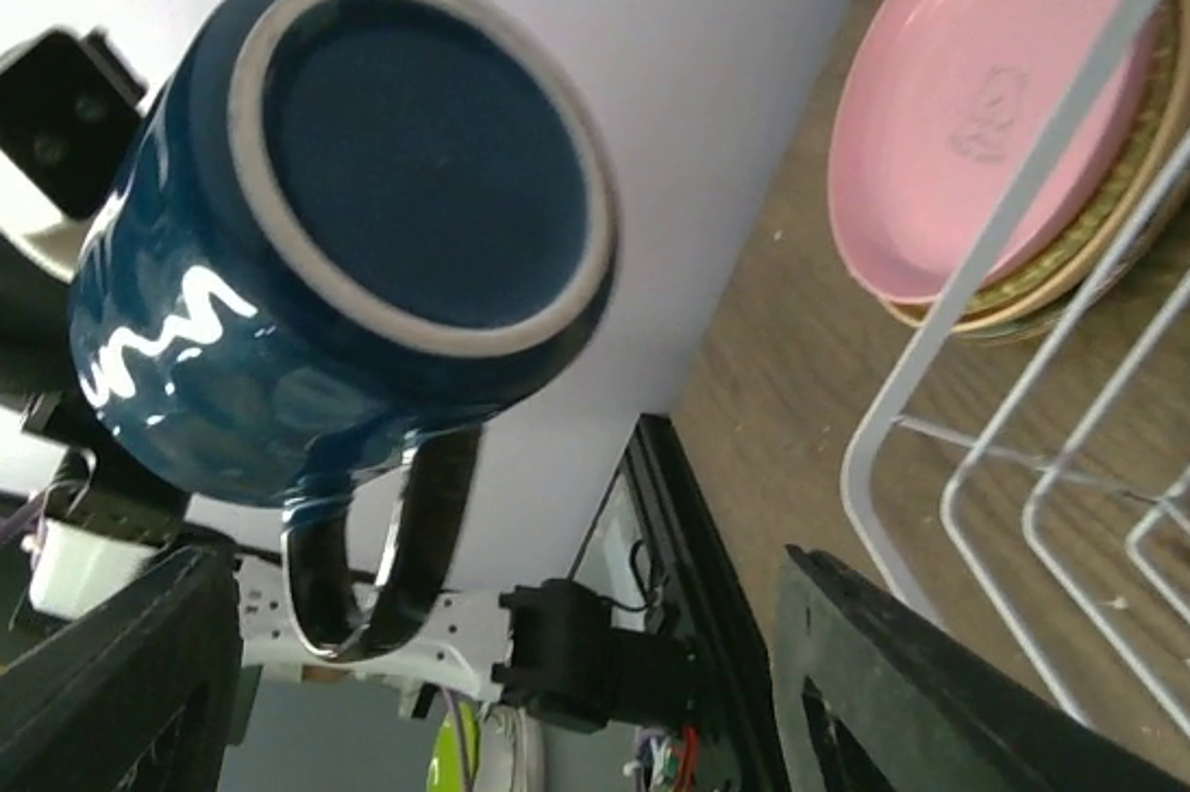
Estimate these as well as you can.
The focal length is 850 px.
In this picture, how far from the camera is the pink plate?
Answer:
Roughly 0.418 metres.
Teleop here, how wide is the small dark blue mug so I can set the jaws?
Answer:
Something like 0.075 metres.
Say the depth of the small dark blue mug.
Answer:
It's about 0.125 metres away.
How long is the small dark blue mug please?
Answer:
I'd say 0.107 metres.
